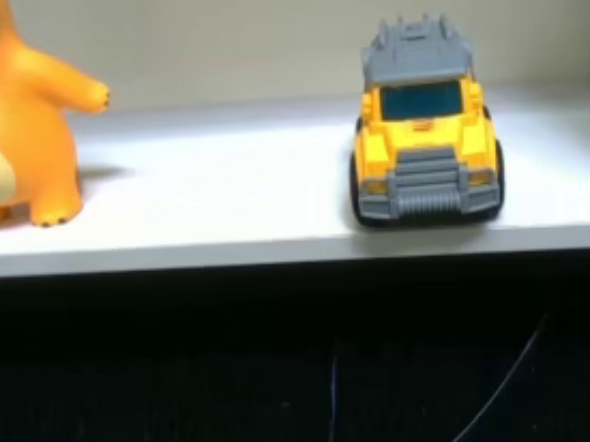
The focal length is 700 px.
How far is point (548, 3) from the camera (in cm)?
41.7
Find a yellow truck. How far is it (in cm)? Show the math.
Pixel: (428, 123)
Opposite edges: (356, 124), (489, 116)
Span in the image = √((489 − 356)² + (124 − 116)²) = 133 px
True span ≈ 5.3 cm
Distance = focal length × true span / span in the image = 700 × 5.3 / 133 = 27.9 cm
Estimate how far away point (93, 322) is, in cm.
43.6
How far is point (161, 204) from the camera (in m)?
0.343
